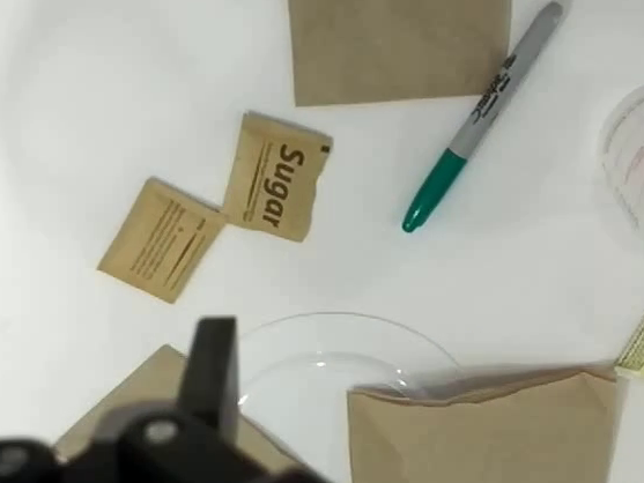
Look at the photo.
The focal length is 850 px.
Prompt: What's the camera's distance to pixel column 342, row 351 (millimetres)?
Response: 496 mm

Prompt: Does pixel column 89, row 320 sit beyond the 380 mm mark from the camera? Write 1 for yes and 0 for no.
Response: 1

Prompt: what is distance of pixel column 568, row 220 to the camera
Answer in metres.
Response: 0.463 m

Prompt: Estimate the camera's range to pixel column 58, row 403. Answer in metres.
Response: 0.507 m

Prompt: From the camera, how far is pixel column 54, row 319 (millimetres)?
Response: 482 mm

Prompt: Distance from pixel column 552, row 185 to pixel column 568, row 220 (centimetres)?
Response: 2.3 cm

